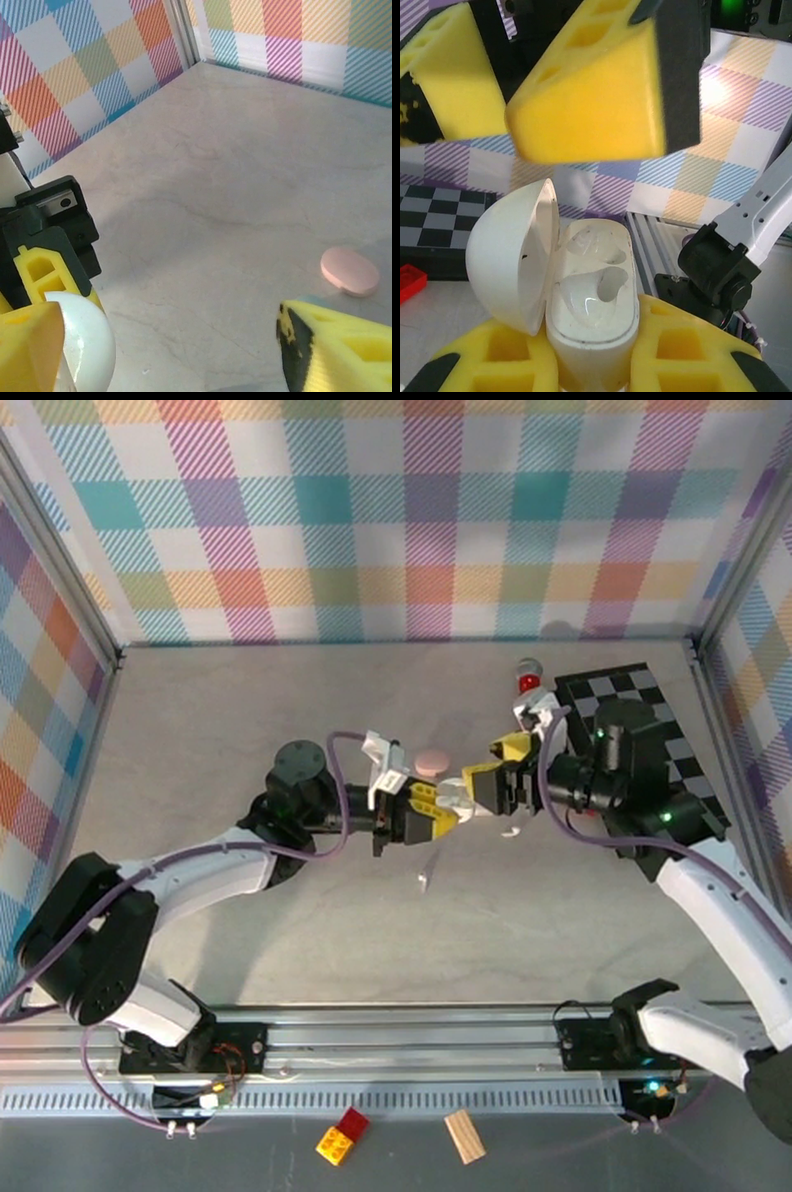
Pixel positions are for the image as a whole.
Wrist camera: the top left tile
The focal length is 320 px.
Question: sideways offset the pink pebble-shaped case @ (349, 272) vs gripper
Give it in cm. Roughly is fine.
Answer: 20 right

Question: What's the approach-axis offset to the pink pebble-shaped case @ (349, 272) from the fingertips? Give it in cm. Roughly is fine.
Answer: 21

